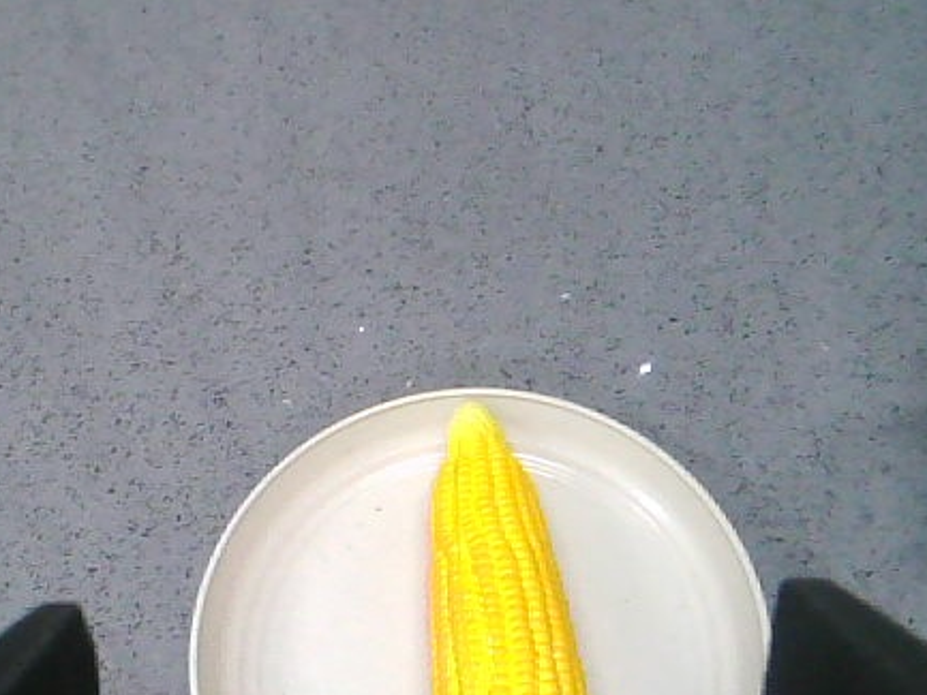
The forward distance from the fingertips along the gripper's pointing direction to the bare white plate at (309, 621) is 8.9 in.
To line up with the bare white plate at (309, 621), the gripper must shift left.
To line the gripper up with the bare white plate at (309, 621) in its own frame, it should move 1.5 in left and 5.7 in down.
